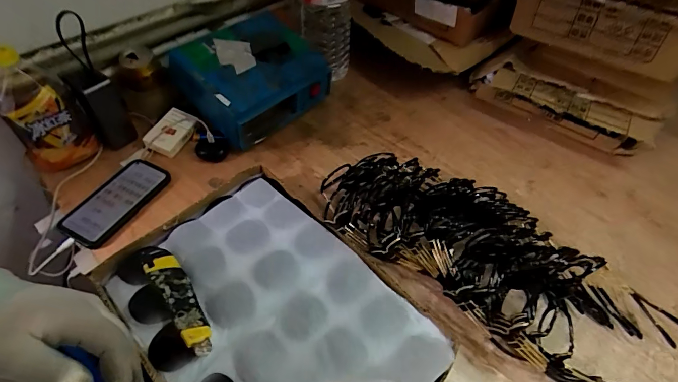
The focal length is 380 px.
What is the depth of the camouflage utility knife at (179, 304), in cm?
46.5
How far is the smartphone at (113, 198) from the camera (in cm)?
60.2
